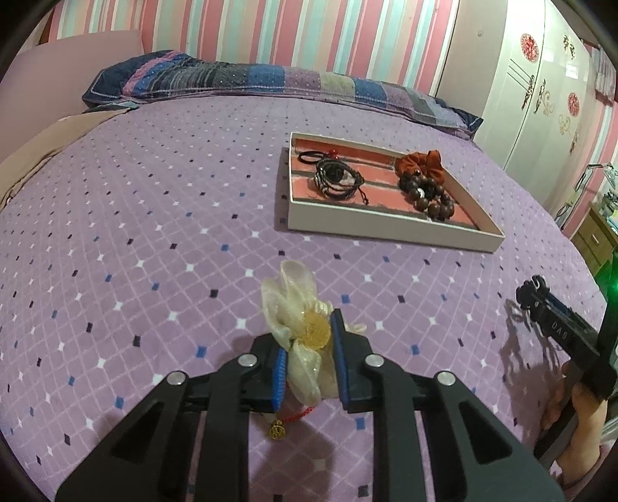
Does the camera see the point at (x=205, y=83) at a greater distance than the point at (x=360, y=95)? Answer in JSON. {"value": false}
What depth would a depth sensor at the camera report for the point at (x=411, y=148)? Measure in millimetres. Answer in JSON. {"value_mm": 575}
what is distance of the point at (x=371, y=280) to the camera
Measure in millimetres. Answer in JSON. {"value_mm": 211}
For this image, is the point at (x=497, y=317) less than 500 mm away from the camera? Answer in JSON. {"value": true}
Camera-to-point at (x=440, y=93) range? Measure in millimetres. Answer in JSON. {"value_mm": 1306}
